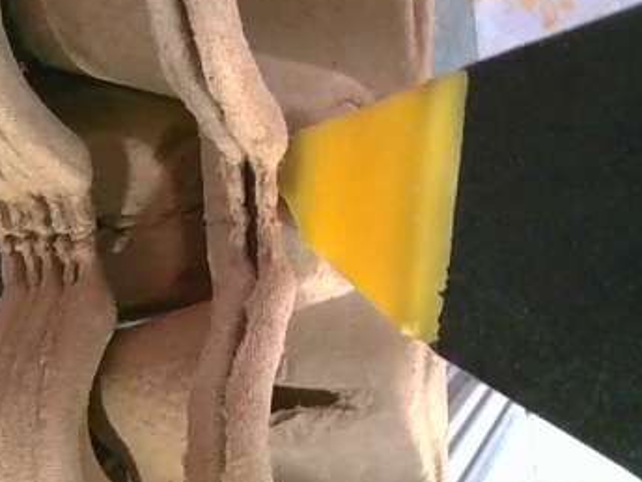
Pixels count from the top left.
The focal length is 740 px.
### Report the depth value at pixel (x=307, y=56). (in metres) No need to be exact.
Around 0.17 m.

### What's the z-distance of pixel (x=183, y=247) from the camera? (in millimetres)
Around 131 mm.

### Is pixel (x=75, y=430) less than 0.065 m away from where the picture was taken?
No.

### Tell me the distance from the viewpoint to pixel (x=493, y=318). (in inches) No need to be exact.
Around 3 in.

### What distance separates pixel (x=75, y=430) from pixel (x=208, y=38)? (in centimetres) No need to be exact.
Around 7 cm.

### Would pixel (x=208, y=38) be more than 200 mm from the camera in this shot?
No.

